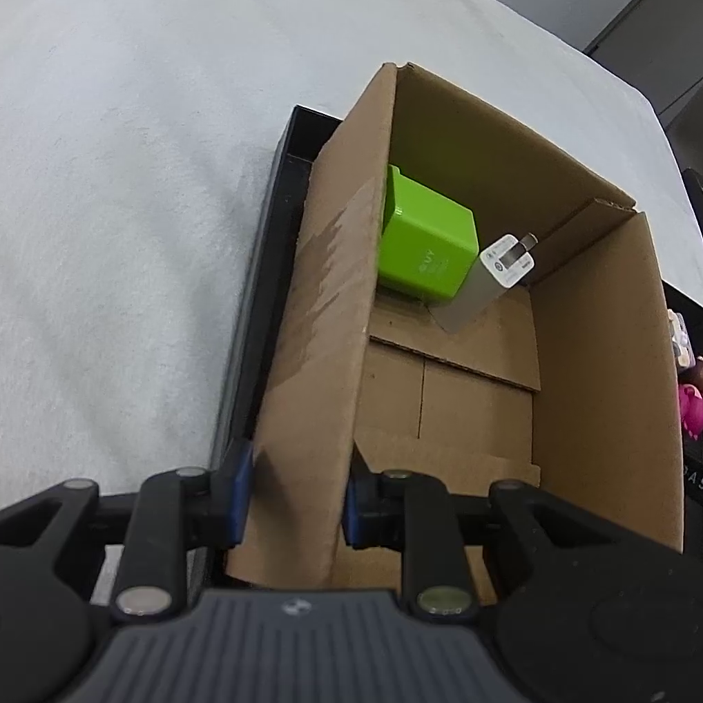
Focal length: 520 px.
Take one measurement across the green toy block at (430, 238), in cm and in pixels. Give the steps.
Physical size ≈ 4.9 cm
Edges: (424, 298), (435, 192)
Size in pixels = √((435 - 424)² + (298 - 192)²) = 107 px
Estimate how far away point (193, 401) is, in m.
0.213
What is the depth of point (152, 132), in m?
0.260
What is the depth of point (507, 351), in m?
0.267
